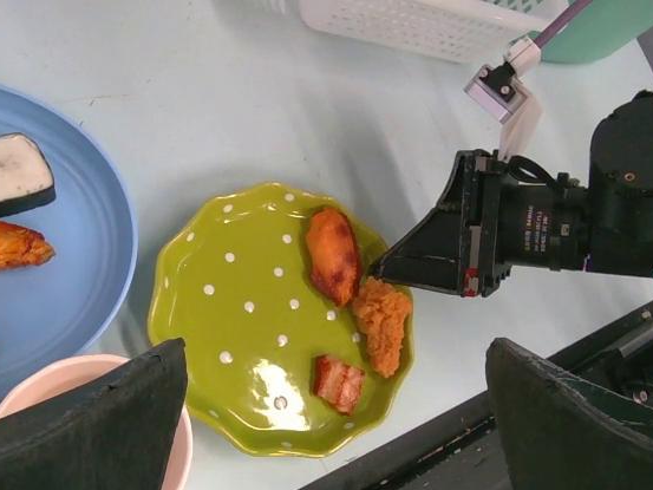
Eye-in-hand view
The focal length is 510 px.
Question: Judging by the image, which way, down or up, should the green plate at pixel column 239, row 301 go to reach the white basket at pixel column 454, row 30?
Options: up | down
Answer: up

Question: Given a 20mm finger opening, is the fried wing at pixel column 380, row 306 too wide?
Options: No | Yes
Answer: Yes

Question: Horizontally in the image, is the white basket at pixel column 454, row 30 on the left or the right of the blue plate at pixel column 44, row 307?
Options: left | right
Answer: right

Question: does moving the white basket at pixel column 454, row 30 to the blue plate at pixel column 44, row 307 mean bringing it closer to the camera or farther from the camera?
Options: closer | farther
Answer: closer

Question: To bring the fried wing to the blue plate at pixel column 44, row 307, is the motion to the right or to the left in the image?
Options: left | right
Answer: left

